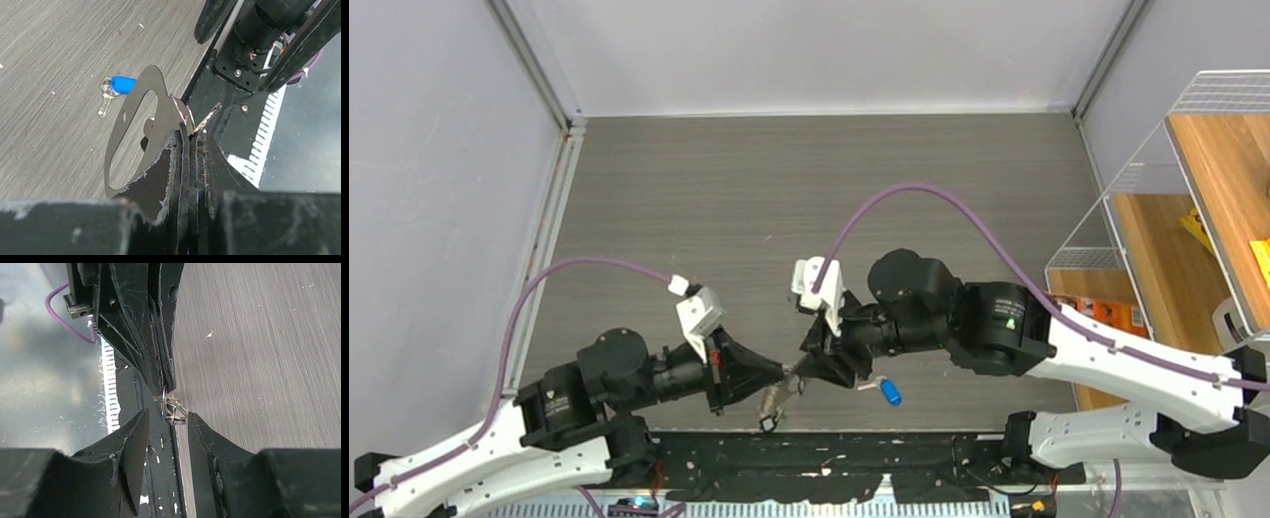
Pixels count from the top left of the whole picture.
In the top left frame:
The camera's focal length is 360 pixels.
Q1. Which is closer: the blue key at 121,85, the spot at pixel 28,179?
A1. The spot at pixel 28,179 is in front.

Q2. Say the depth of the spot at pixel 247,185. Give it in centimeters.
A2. 8.9 centimeters.

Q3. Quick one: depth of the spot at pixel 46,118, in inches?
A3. The camera is 15.3 inches from the spot at pixel 46,118.

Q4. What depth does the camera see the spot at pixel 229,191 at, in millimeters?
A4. The camera is 83 millimeters from the spot at pixel 229,191.

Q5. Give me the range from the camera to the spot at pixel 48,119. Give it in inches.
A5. Roughly 15.3 inches.

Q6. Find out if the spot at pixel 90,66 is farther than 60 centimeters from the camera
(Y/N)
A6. N

